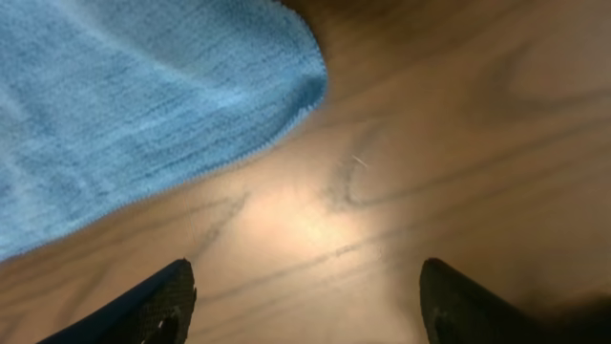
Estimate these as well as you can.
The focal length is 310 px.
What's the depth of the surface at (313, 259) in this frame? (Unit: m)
Maybe 0.195 m.
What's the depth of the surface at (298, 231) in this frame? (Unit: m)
Maybe 0.187 m.
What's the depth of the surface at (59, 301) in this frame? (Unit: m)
Maybe 0.210 m.
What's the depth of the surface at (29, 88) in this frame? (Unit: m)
Maybe 0.155 m.
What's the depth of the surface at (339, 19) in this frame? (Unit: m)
Maybe 0.143 m.
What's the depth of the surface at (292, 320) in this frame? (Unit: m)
Maybe 0.215 m.
